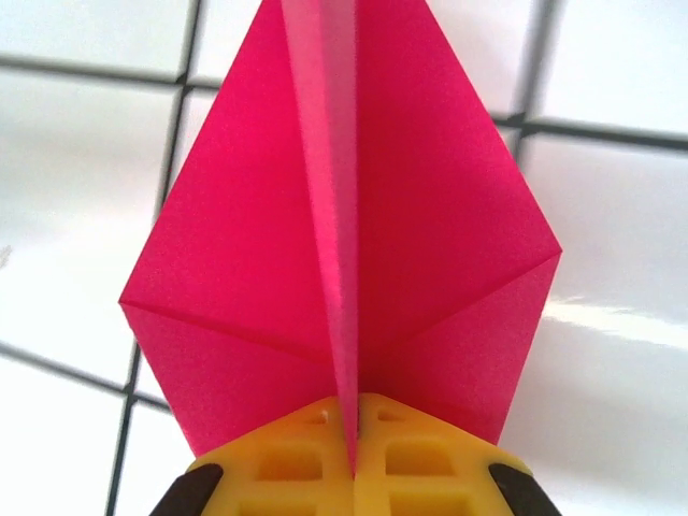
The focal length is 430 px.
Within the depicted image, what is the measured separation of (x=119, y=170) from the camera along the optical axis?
13.7cm

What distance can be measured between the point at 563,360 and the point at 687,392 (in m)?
0.03

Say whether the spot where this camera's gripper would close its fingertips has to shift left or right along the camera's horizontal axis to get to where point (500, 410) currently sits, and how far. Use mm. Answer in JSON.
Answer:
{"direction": "right", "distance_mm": 31}

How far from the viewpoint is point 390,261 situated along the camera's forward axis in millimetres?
84

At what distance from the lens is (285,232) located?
8.4 cm

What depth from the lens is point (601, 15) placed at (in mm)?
101

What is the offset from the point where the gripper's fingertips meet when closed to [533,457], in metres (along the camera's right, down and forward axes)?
(0.046, 0.015, 0.013)

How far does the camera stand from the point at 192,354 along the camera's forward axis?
0.08 meters

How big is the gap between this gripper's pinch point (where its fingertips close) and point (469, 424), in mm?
25

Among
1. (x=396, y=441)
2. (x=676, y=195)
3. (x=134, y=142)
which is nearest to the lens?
(x=396, y=441)

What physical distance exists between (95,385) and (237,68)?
115 mm

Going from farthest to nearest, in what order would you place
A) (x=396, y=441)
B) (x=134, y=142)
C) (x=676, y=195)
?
(x=134, y=142) → (x=676, y=195) → (x=396, y=441)

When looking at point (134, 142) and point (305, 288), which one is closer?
point (305, 288)

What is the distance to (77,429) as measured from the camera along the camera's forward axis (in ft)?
0.47

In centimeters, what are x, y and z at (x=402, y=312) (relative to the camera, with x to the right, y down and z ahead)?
(1.2, 1.0, 8.4)

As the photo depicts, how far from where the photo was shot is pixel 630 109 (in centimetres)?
10.0

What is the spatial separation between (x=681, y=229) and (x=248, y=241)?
0.322 ft

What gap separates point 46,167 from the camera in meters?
0.14

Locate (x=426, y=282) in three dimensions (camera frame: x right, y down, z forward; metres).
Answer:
(0.016, 0.004, 0.085)

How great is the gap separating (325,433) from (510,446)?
6.1 centimetres

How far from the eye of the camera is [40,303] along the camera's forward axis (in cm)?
14.6

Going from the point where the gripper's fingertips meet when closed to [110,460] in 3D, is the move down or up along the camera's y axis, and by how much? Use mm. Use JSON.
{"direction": "down", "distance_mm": 31}

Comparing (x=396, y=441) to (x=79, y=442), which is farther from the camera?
(x=79, y=442)

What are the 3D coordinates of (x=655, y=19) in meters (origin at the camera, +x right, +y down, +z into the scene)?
(0.073, -0.057, 0.098)

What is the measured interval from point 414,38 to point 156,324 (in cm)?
7.7

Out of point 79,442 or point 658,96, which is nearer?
point 658,96

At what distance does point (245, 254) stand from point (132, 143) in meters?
0.08
